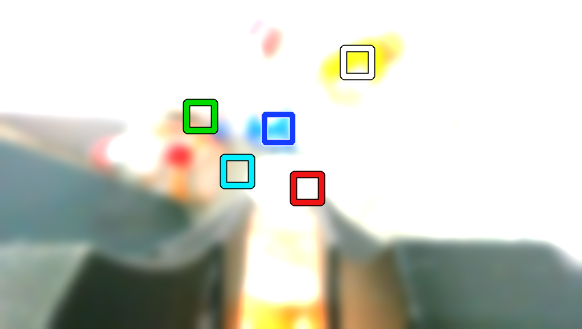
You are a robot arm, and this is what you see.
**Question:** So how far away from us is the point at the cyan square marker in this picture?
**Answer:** Looks like 486 millimetres.

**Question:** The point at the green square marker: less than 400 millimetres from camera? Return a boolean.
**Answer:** false

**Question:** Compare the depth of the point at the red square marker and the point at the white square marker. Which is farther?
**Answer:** I'd go with the point at the white square marker.

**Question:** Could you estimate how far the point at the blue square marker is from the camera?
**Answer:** I'd say 401 millimetres.

